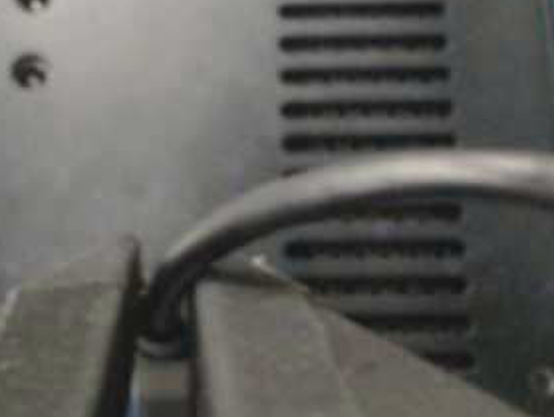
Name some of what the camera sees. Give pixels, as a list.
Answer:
- cable (497, 177)

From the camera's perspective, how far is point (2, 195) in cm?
20.5

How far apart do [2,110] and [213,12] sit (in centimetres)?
3.9

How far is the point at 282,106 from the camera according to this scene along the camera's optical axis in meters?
0.22

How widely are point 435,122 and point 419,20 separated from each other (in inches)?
0.74

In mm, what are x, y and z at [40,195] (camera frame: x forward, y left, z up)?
(206, 38, 2)

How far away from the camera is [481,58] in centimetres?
21.8

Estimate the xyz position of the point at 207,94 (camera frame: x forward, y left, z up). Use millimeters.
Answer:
(213, 11, 19)

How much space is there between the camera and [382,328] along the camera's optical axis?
0.20 metres

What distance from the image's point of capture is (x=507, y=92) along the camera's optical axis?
0.22 metres

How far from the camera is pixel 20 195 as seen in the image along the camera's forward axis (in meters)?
0.20

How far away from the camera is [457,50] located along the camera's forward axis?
219mm

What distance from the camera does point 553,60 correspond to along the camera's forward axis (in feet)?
0.72
